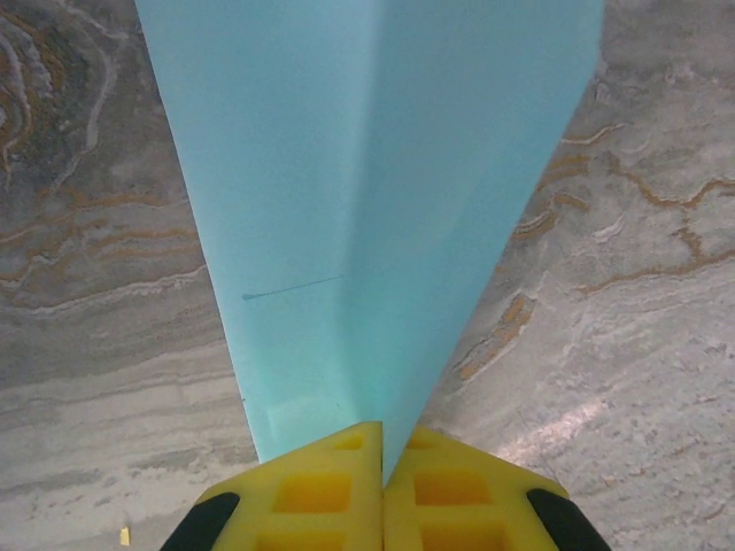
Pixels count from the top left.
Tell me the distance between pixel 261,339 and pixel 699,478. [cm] 10.6 centimeters
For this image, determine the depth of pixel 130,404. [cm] 9.4 centimeters
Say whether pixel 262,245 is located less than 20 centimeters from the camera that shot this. yes
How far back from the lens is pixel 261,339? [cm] 9.4 centimeters
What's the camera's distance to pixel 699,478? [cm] 10.4 centimeters
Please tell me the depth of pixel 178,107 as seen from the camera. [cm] 9.5 centimeters
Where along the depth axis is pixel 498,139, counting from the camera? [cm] 10.3 centimeters
